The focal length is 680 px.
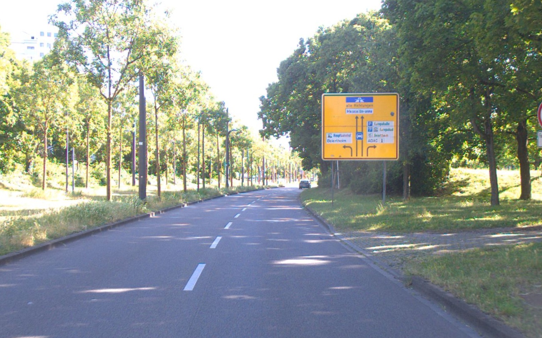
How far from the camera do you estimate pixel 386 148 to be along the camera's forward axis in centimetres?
3129

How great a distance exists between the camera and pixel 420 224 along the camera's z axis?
20.7 metres

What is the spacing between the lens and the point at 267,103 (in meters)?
67.7

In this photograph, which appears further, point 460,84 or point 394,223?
point 460,84

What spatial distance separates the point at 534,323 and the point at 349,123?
82.7ft

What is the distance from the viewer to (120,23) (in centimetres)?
2325

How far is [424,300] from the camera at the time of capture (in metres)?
8.87

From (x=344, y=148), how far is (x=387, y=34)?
8.32 metres

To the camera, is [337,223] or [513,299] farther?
[337,223]

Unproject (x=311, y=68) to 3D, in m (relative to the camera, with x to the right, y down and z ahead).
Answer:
(3.10, -7.36, 51.95)

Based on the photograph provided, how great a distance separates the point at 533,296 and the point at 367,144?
2331 centimetres

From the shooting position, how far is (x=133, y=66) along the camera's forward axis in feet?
85.4

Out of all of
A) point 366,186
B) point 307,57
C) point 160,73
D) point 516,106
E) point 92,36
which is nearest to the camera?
point 92,36

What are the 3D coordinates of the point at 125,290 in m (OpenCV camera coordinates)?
(-2.00, 1.59, 9.28)

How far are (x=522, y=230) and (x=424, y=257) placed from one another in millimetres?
7044

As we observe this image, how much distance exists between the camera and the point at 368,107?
3139cm

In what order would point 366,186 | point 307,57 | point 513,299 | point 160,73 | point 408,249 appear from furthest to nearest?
point 307,57, point 366,186, point 160,73, point 408,249, point 513,299

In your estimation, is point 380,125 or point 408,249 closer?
point 408,249

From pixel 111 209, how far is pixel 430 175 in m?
24.2

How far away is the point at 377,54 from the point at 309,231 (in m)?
20.8

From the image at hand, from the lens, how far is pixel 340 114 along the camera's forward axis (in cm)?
3151

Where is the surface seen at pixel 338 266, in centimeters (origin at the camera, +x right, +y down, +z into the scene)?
(122, 170, 1227)

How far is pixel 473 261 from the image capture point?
11.5m
